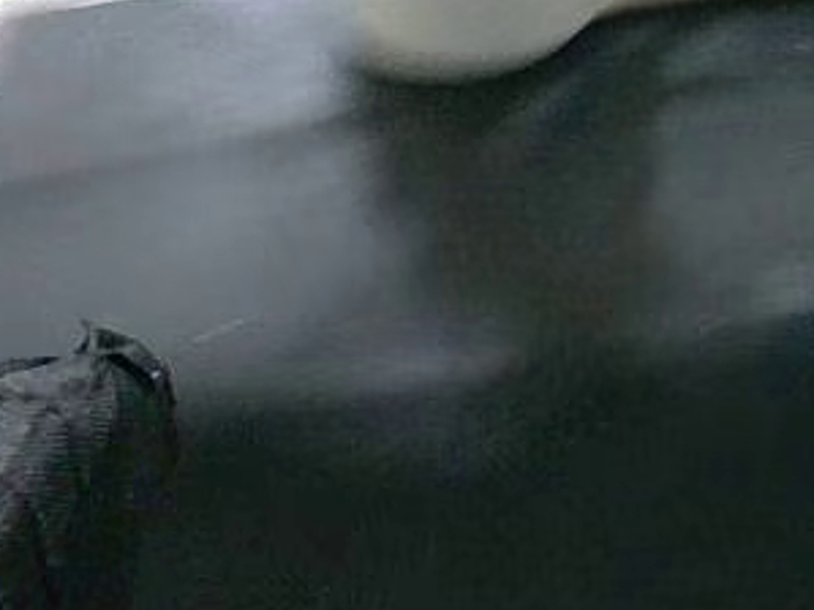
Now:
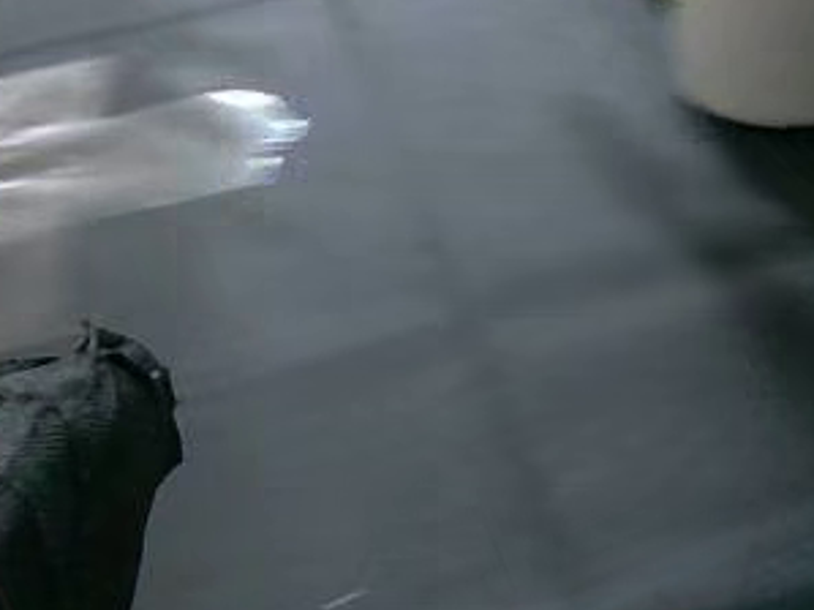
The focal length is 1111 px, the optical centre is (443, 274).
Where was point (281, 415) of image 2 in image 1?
[191, 183]
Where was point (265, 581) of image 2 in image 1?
[154, 318]
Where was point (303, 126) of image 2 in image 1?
out of view
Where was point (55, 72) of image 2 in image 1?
out of view
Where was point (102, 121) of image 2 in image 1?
out of view
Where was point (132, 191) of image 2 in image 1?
out of view
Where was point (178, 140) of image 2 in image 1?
out of view
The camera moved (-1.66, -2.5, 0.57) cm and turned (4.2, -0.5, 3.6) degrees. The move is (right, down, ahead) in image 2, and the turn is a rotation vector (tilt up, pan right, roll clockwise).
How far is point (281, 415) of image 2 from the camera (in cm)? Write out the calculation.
In image 1: (191, 183)
Lens distortion: small
Without the rotation = (191, 183) rotated by (-4.2, 0.5, -3.6) degrees = (199, 280)
Shift in y = 280 - 415 = -135 px
Pixels from centre = 280 - 274 = 6 px
Depth = (focal length * move down - pixels from centre * move ahead) / shift = (1111 * (-2.5) - 6 * 0.57) / (-135) = (-2777.5 - 3.42) / (-135) = -2780.92 / (-135) = 20.6 cm
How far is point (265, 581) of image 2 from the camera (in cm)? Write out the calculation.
In image 1: (154, 318)
Lens distortion: small
Without the rotation = (154, 318) rotated by (-4.2, 0.5, -3.6) degrees = (168, 418)
Shift in y = 418 - 581 = -163 px
Pixels from centre = 418 - 274 = 144 px
Depth = (focal length * move down - pixels from centre * move ahead) / shift = (1111 * (-2.5) - 144 * 0.57) / (-163) = (-2777.5 - 82.08) / (-163) = -2859.58 / (-163) = 17.5 cm
